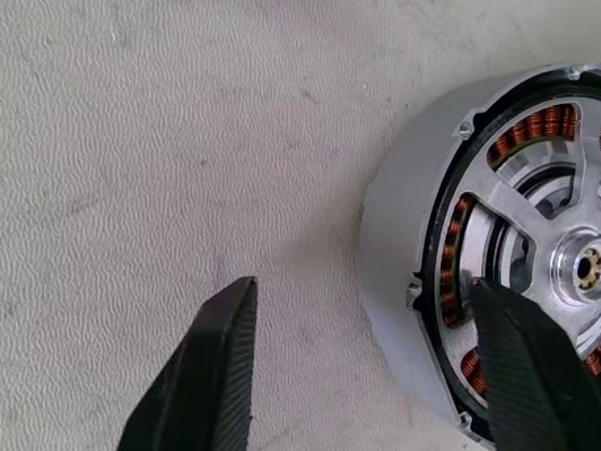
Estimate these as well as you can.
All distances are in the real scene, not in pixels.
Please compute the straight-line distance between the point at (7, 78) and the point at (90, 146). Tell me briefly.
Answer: About 20 millimetres, straight-line.
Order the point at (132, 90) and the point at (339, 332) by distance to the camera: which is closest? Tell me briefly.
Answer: The point at (132, 90) sits closer.
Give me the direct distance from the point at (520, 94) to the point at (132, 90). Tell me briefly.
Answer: Around 85 millimetres.
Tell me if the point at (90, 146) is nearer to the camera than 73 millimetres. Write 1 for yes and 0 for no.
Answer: 0
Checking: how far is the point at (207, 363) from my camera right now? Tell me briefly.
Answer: Maybe 73 millimetres.
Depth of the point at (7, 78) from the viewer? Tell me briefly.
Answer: Close to 102 millimetres.
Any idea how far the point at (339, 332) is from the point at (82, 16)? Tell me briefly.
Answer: Estimated: 92 millimetres.
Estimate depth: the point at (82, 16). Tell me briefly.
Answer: Depth: 106 millimetres.
